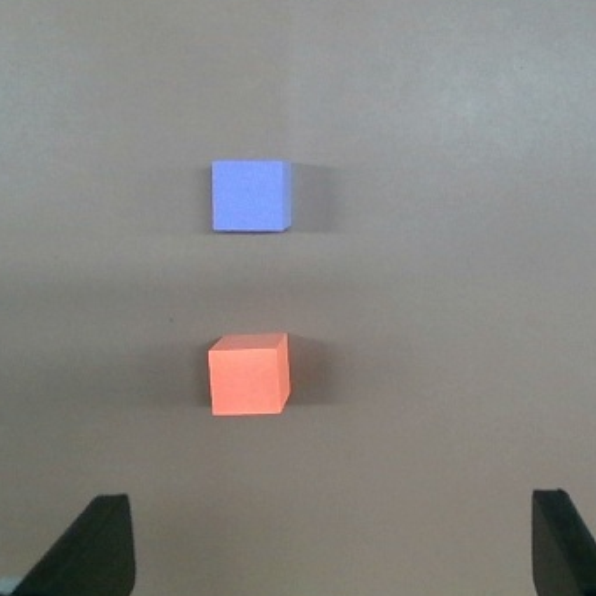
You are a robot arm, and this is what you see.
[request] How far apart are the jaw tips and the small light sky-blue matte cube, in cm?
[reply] It's 44.6 cm.
